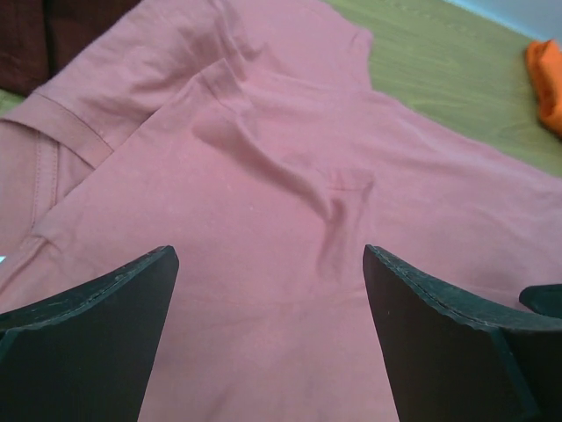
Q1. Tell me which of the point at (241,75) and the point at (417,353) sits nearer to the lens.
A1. point at (417,353)

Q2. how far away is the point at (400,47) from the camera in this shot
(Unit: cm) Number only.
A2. 41.8

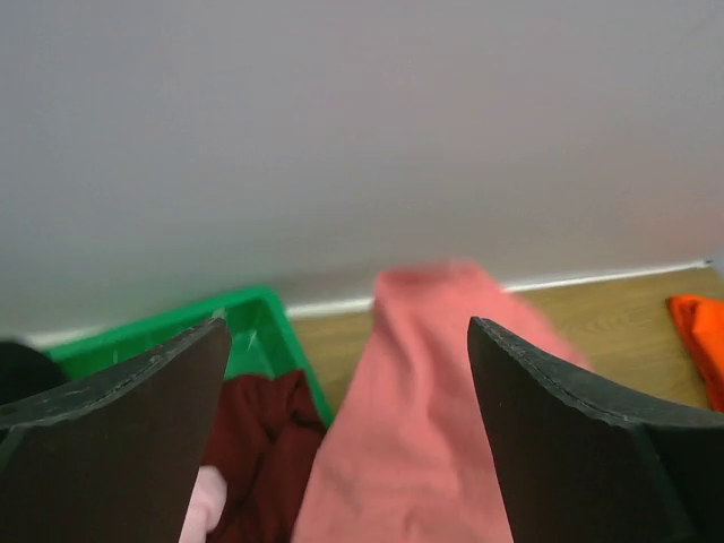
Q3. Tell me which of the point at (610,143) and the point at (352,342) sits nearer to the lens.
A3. point at (610,143)

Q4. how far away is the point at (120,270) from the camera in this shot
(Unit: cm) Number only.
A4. 31.2

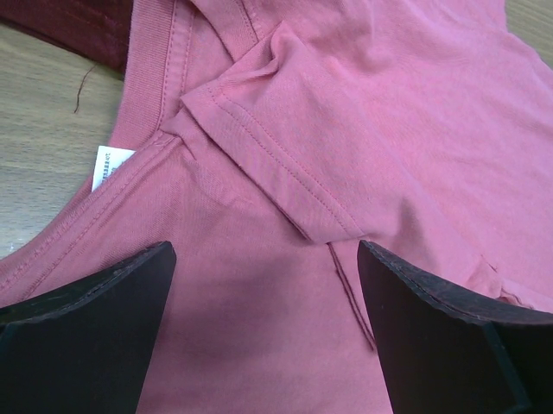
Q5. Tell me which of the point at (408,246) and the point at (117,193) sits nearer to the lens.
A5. point at (117,193)

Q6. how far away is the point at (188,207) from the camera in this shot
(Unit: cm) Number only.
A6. 15.7

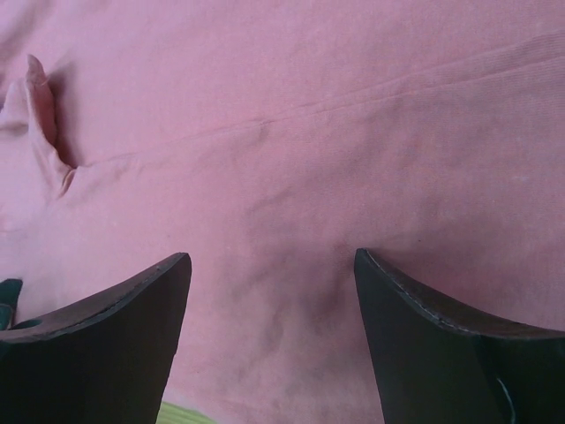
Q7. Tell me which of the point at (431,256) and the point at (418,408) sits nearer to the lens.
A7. point at (418,408)

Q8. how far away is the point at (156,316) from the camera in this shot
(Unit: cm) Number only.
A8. 11.0

